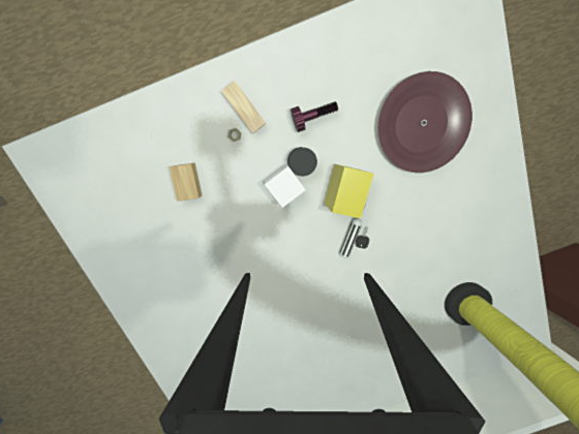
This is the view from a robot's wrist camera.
> depth of the nut located at (230,134)
A rough figure will do.
17 inches
> depth of the bolt located at (310,115)
A rough figure will do.
16 inches
> depth of the cube located at (284,186)
A rough figure will do.
17 inches
> depth of point (222,129)
A rough figure will do.
17 inches
> depth of point (36,45)
A rough figure will do.
46 inches
